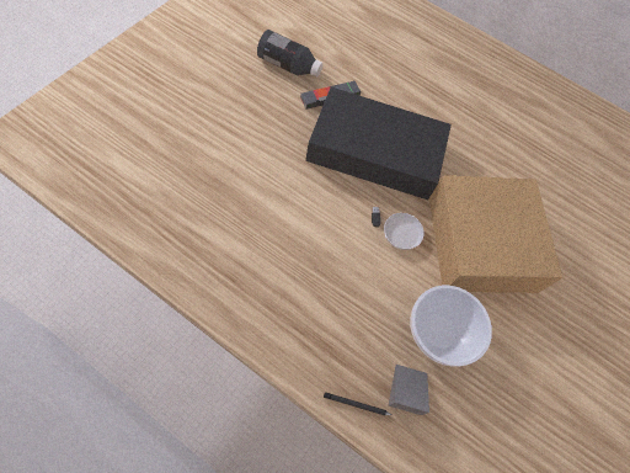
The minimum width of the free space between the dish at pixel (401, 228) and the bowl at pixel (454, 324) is 9.0 cm.
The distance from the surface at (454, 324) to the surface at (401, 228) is 18.6 cm.
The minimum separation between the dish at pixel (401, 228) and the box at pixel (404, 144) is 5.0 cm.
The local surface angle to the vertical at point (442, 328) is 90 deg.
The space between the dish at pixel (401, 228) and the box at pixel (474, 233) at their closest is 2.4 cm.
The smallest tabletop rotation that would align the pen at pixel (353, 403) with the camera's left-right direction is 15 deg.
